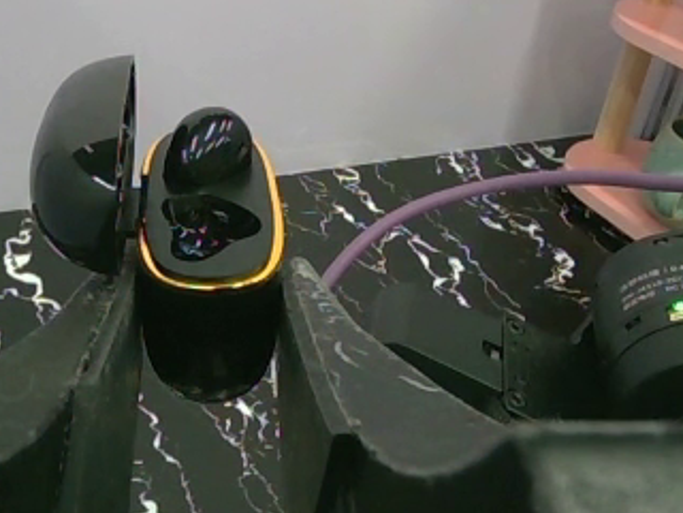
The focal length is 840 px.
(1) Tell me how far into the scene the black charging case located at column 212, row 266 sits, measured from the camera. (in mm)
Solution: 124 mm.
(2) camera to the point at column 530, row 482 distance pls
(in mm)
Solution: 40 mm.
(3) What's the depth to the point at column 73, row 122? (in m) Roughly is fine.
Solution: 0.12 m.
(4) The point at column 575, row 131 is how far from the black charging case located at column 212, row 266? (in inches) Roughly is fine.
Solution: 38 in.
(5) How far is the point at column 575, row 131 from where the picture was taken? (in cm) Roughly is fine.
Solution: 104 cm.
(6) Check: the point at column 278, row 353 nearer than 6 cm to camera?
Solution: No.
